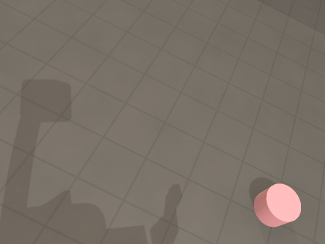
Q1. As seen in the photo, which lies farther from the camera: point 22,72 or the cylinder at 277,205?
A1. point 22,72

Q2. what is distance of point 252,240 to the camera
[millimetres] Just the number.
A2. 239

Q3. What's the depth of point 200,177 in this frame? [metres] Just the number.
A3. 0.258

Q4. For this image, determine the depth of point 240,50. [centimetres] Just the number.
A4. 35.1

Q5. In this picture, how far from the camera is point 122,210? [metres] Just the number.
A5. 0.231

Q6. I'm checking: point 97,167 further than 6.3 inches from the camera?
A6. Yes

